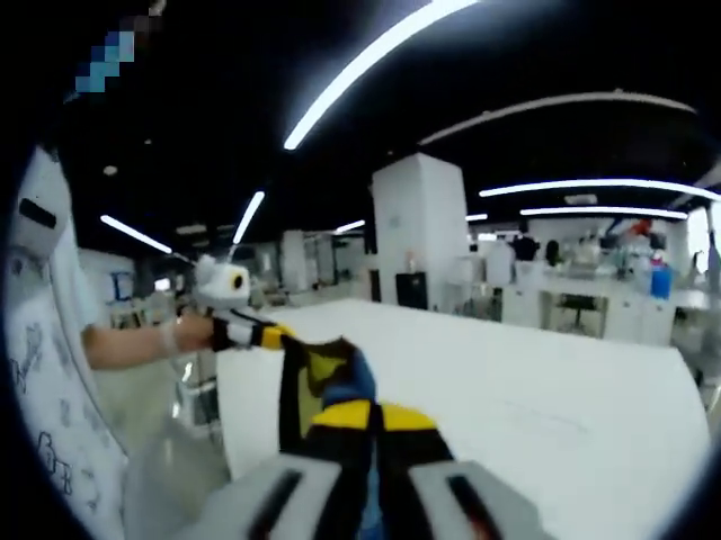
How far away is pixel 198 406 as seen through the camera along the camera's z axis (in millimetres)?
804

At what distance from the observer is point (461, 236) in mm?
3220

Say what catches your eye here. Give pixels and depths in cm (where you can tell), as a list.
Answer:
- white pillar (417,225): 292.0 cm
- garment (321,377)
- table (541,384): 48.5 cm

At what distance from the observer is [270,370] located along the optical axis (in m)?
0.741

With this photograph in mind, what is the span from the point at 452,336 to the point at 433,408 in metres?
0.516

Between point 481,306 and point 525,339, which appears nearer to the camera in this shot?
point 525,339

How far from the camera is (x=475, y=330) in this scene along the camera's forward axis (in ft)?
3.293

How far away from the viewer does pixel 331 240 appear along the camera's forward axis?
6173 millimetres

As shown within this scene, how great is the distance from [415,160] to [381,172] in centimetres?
66.5

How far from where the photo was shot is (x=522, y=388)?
19.52 inches

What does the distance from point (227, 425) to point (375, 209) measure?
11.432 feet

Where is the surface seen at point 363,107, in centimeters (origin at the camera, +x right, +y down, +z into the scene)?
(-8.5, -208.1, 205.3)

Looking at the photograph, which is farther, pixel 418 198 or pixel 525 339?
pixel 418 198

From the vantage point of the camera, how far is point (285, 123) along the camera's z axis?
2.157 meters

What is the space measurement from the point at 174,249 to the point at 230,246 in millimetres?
1720

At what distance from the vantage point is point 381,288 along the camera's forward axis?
11.769ft

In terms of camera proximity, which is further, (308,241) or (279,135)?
(308,241)

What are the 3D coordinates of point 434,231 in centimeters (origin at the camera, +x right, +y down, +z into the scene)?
(81.5, -78.9, 289.4)
